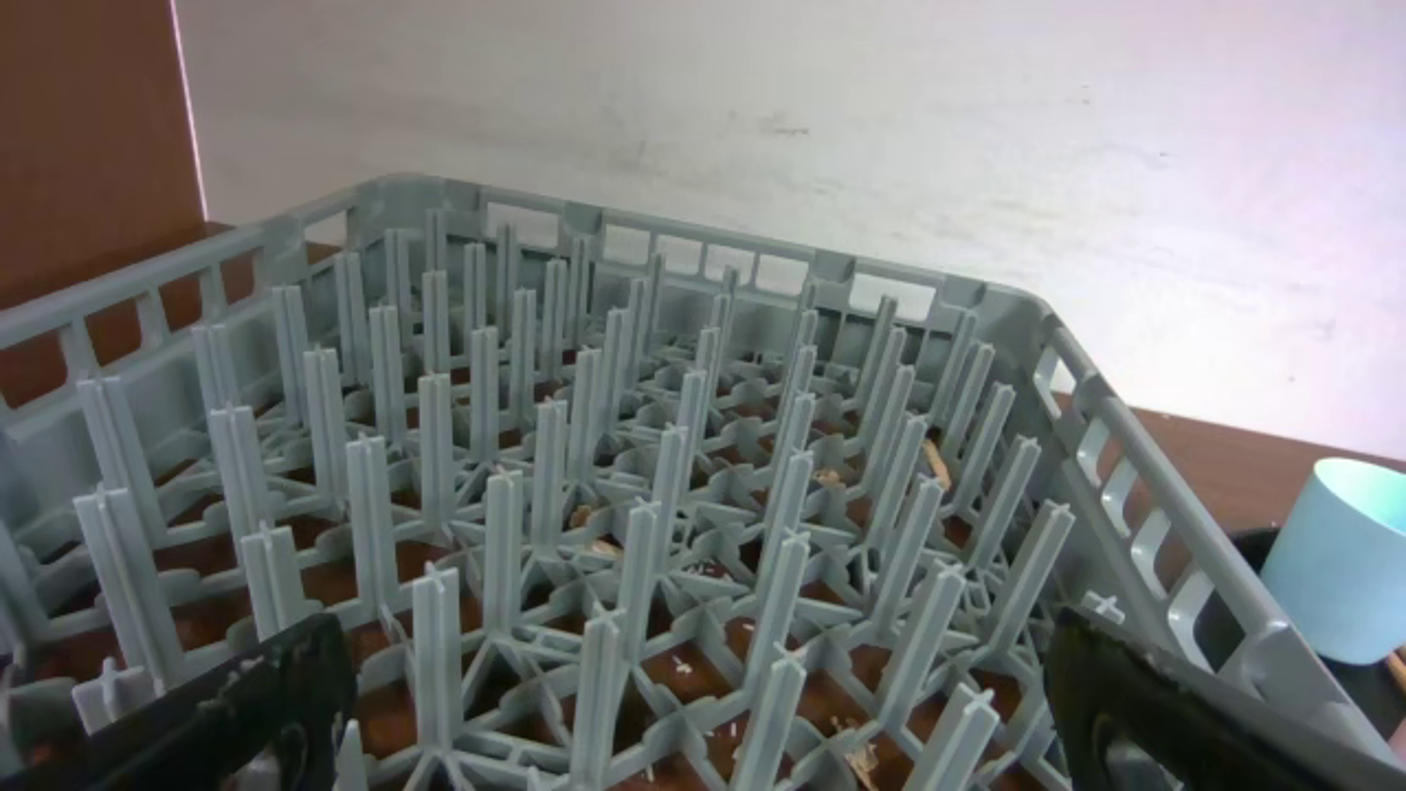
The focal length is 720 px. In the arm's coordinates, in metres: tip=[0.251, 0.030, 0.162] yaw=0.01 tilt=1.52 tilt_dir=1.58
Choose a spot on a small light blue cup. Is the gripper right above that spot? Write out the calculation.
Small light blue cup: at (1334, 567)
Where the gripper would land: below the image
Gap right in the image ≈ 0.326 m
Gap up in the image ≈ 0.195 m
Image right, in the arm's axes = (cos(yaw), sin(yaw)) = (cos(0.01), sin(0.01)) = (1.000, 0.010)
Image up, in the arm's axes = (-sin(yaw), cos(yaw)) = (-0.010, 1.000)
Move = gap right · image right + gap up · image up = 0.326 · (1.000, 0.010) + 0.195 · (-0.010, 1.000) = (0.324, 0.198) m
New position = tip + move = (0.251, 0.030) + (0.324, 0.198) = (0.575, 0.228) m
Length of the move = √(0.324² + 0.198²) = 0.380 m
Lined up (within 0.02 m)? 0.380 ≥ 0.02, so no
